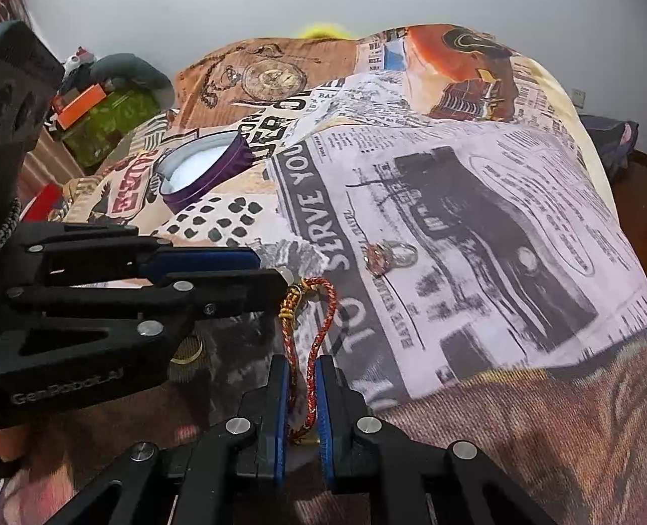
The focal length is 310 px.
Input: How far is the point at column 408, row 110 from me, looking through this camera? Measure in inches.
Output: ~12.4 inches
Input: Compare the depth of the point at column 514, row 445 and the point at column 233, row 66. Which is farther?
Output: the point at column 233, row 66
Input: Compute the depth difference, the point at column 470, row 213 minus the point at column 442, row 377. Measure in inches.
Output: ~2.8 inches
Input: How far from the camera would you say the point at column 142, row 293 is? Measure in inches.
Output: ~3.3 inches
